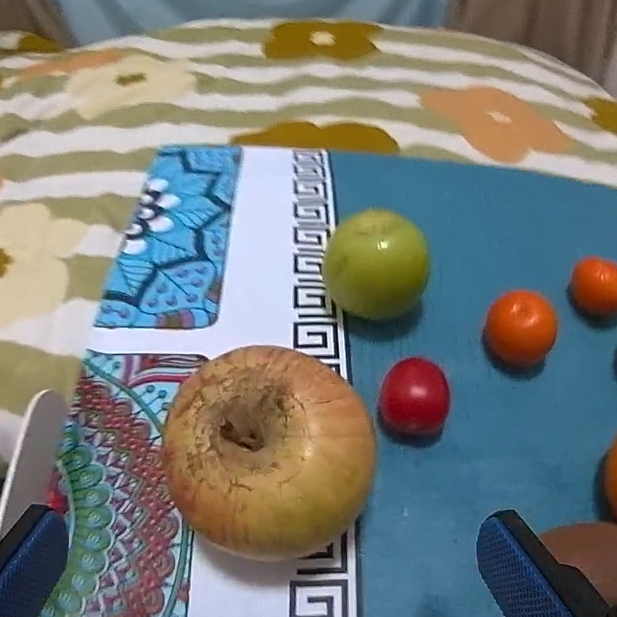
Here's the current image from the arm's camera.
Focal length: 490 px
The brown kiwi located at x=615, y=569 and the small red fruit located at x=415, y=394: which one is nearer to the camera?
brown kiwi

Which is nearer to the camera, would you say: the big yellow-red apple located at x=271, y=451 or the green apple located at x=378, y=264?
big yellow-red apple

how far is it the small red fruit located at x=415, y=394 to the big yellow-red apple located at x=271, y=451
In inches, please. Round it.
3

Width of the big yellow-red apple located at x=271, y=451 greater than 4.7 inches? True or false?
False

